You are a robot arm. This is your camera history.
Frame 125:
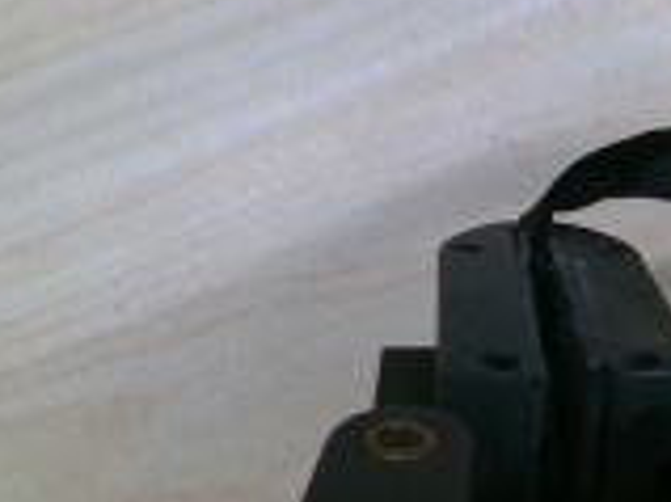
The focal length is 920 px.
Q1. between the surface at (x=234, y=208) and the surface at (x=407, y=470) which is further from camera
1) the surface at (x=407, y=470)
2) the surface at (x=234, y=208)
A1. 2

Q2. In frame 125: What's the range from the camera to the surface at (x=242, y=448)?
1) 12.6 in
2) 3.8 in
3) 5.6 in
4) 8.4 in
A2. 3

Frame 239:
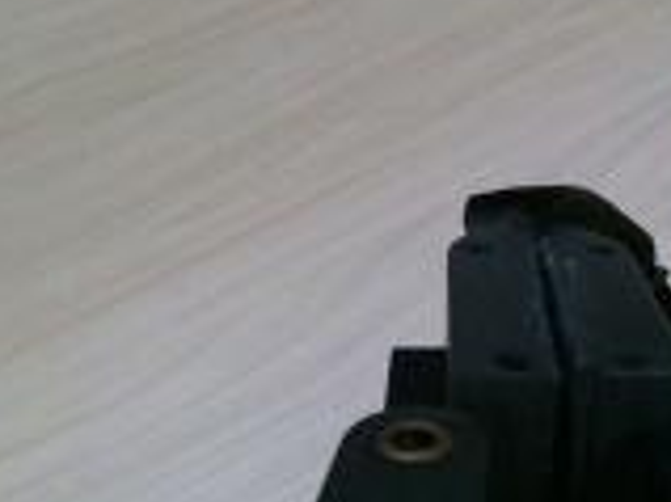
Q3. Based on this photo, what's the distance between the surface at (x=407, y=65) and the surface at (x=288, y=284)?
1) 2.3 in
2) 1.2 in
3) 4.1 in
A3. 3

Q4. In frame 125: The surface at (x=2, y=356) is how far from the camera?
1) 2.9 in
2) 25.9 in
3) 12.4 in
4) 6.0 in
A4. 4

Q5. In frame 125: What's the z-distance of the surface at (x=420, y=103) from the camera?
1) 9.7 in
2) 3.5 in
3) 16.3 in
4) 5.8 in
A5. 4

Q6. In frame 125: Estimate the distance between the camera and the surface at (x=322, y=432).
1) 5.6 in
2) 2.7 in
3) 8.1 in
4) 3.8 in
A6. 1

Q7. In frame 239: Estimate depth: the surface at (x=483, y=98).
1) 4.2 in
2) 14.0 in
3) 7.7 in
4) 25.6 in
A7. 2

